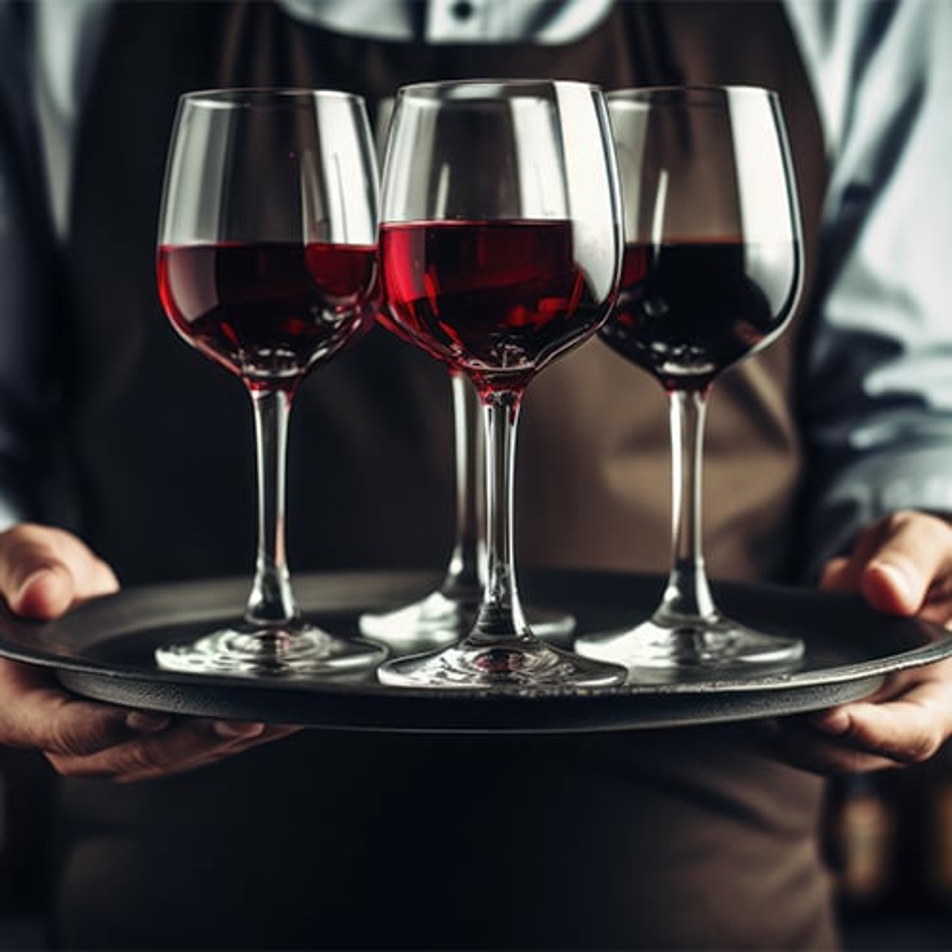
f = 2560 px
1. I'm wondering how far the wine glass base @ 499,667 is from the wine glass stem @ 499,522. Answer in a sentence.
A straight line from the wine glass stem @ 499,522 to the wine glass base @ 499,667 would be 4.9 centimetres long.
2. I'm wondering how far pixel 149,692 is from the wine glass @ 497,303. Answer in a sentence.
A straight line from the wine glass @ 497,303 to pixel 149,692 would be 17.0 centimetres long.
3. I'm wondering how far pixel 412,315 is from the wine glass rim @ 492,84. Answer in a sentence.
A straight line from the wine glass rim @ 492,84 to pixel 412,315 would be 8.2 centimetres long.
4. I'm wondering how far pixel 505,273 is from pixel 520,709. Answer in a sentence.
A straight line from pixel 520,709 to pixel 505,273 would be 14.9 centimetres long.
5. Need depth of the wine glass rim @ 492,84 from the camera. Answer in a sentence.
The z-distance from the camera to the wine glass rim @ 492,84 is 82.3 centimetres.
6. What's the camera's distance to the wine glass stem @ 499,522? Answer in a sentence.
The distance from the camera to the wine glass stem @ 499,522 is 86.7 centimetres.
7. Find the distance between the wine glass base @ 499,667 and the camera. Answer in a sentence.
The wine glass base @ 499,667 is at a depth of 85.6 centimetres.
